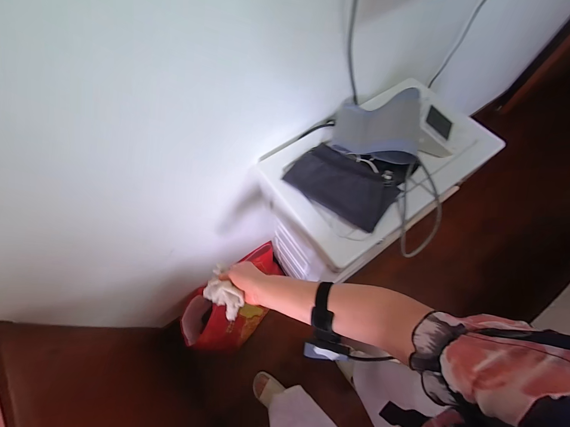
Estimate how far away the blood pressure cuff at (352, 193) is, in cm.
54.3
